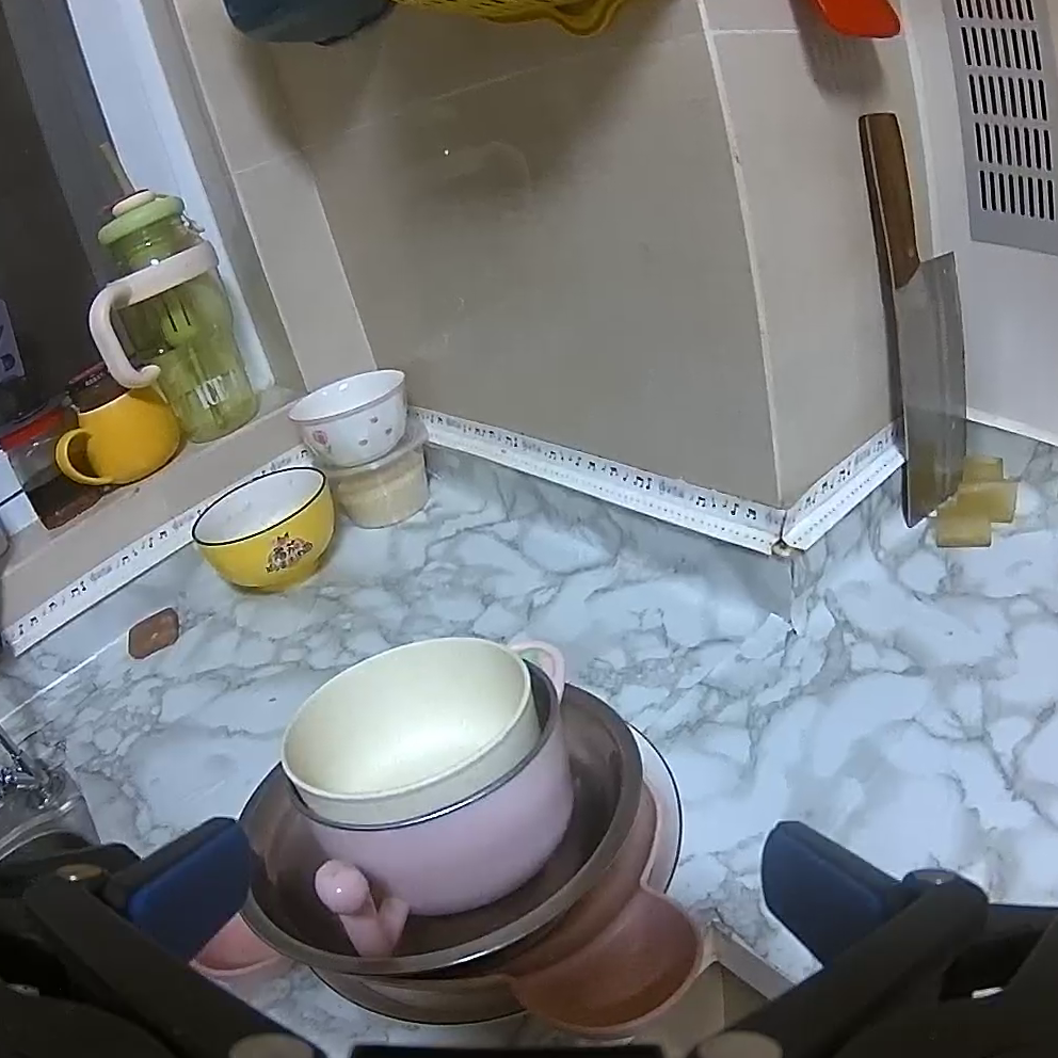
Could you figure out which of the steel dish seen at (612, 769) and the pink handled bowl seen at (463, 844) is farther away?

The steel dish is deeper.

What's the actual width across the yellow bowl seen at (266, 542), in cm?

It's about 12 cm across.

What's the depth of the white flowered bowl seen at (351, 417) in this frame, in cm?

The depth is 65 cm.

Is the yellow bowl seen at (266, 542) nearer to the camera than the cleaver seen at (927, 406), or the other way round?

The cleaver is nearer the lens.

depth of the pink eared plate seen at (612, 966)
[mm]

285 mm, roughly.

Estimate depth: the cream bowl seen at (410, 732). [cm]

Approximately 38 cm.

